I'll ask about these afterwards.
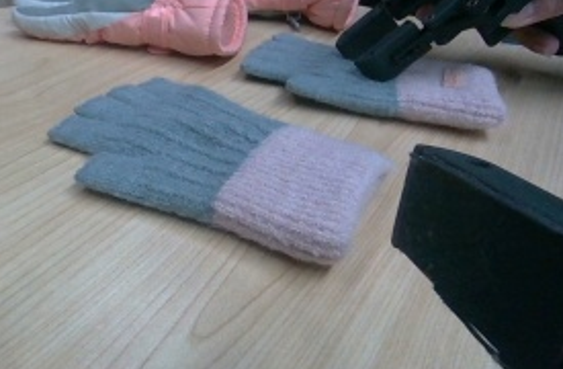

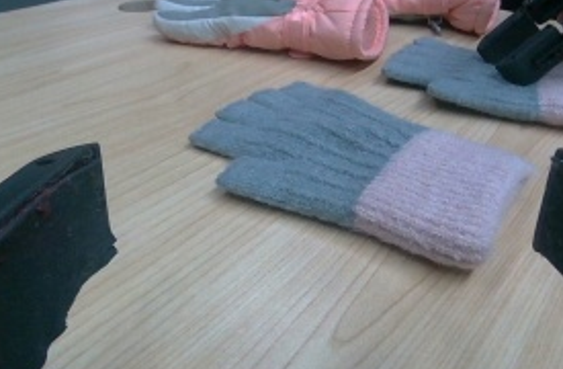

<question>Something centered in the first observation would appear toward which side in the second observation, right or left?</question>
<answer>Right.</answer>
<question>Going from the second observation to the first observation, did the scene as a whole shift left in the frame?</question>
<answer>Yes.</answer>
